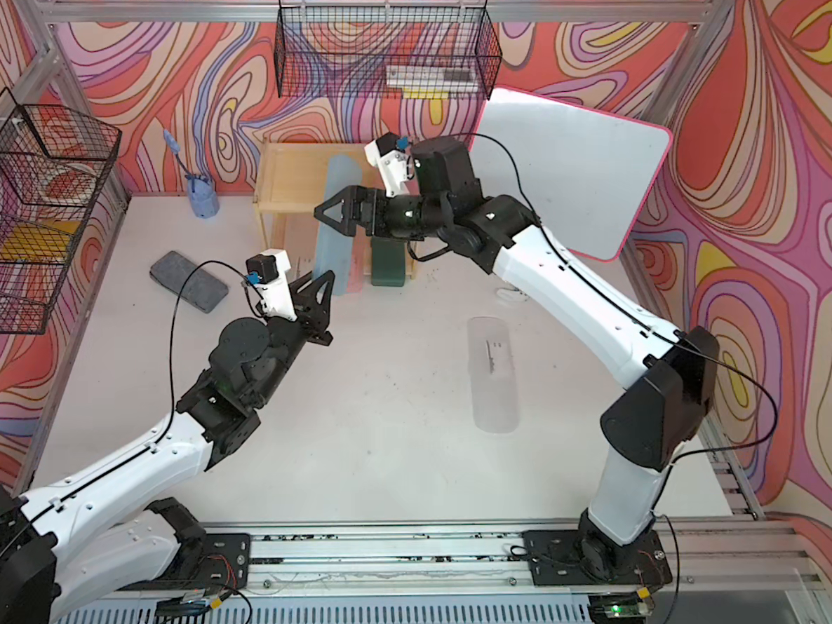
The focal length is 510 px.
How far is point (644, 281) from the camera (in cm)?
113.0
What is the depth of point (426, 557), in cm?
76.6
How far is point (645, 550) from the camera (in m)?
0.752
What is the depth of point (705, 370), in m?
0.472
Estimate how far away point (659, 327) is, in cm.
48.8
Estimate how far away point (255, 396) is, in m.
0.614
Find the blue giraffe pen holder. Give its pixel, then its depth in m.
(204, 200), 1.147 m
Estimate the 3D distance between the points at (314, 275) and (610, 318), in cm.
38.5
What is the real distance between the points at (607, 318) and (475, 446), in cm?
46.9
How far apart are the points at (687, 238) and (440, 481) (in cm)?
67.3
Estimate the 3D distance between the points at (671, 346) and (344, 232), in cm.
37.8
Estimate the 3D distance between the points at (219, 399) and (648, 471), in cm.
46.1
